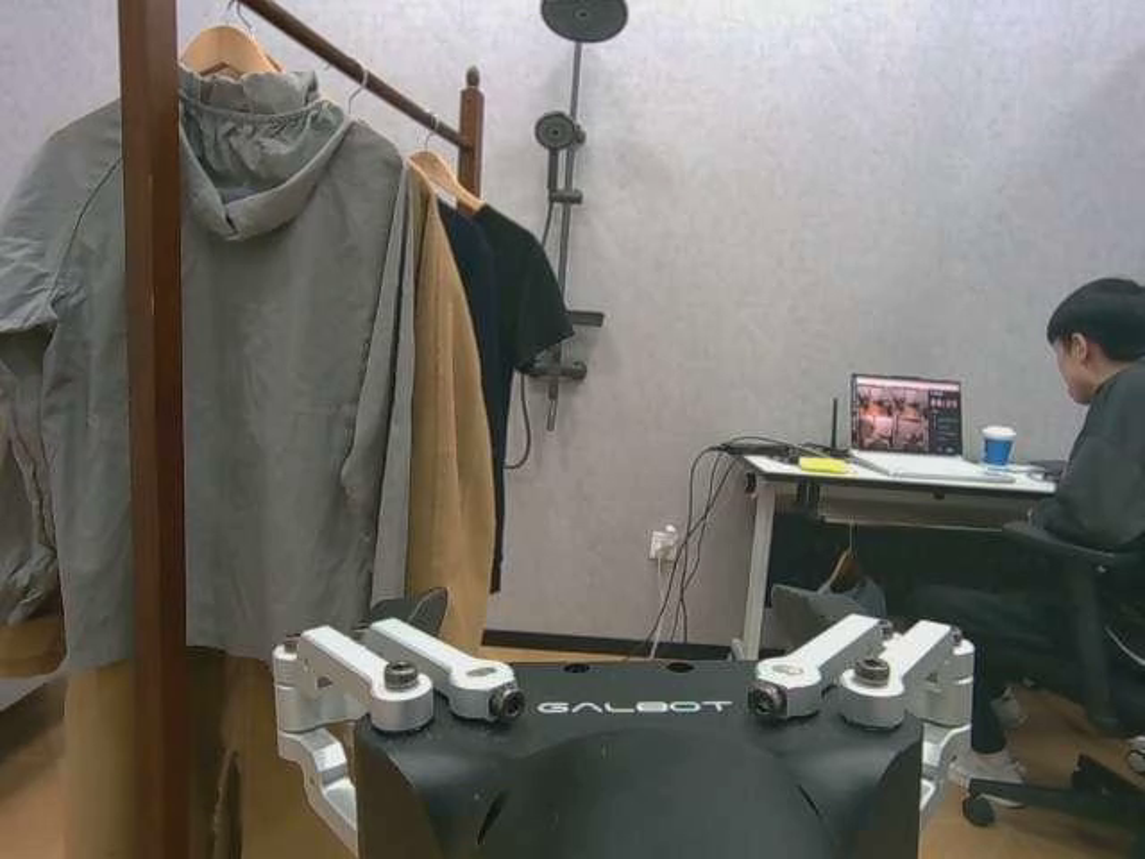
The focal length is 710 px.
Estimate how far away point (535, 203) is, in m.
2.231
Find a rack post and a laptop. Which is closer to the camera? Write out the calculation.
Rack post: at (149, 72), depth ≈ 69.7 cm
Laptop: at (904, 419), depth ≈ 210.0 cm
Compare the depths: 69.7 < 210.0
Answer: rack post
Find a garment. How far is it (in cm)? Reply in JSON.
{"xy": [296, 349], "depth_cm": 78.5}
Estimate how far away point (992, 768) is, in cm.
167.6
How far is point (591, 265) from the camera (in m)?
2.254
